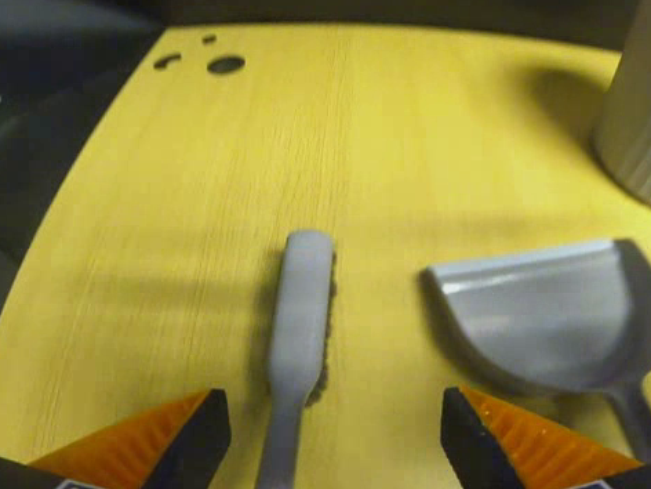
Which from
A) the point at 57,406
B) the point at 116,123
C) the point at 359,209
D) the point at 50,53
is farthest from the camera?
the point at 50,53

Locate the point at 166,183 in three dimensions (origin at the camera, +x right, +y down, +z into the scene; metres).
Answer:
(-0.142, -0.060, 0.371)

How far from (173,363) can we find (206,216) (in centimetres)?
13.8

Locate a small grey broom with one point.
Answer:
[297, 346]

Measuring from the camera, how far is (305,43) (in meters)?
0.501

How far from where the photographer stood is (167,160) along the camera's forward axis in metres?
0.387

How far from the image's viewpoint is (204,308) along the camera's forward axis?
0.979ft

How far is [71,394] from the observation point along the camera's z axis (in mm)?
260

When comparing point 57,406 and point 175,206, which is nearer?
point 57,406

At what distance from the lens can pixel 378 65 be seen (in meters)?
0.464

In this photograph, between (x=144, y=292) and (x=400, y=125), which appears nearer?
(x=144, y=292)

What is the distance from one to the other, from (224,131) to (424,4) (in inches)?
12.33

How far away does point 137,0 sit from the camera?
0.470 metres

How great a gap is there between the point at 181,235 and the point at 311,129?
0.547ft

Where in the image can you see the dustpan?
(559, 323)

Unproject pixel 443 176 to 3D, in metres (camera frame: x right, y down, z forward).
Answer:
(0.101, -0.065, 0.363)

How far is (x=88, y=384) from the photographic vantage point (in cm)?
26.5

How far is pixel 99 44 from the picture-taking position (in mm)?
529

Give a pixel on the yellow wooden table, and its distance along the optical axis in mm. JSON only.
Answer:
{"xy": [228, 194], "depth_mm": 360}

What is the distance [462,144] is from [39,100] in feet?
2.180
